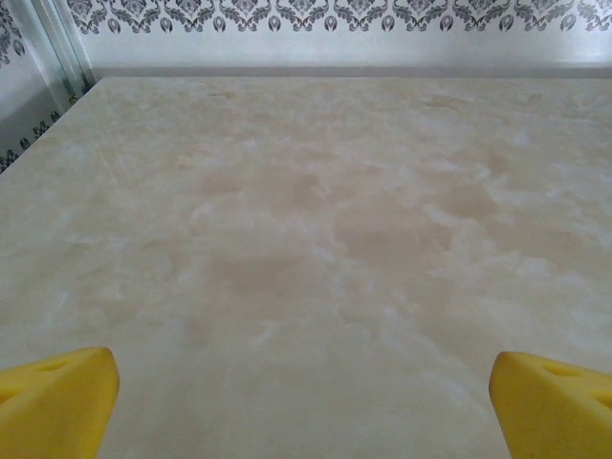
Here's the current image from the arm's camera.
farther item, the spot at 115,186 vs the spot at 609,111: the spot at 609,111
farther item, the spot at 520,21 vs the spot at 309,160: the spot at 520,21
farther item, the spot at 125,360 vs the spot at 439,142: the spot at 439,142
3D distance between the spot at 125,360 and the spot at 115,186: 14.5cm
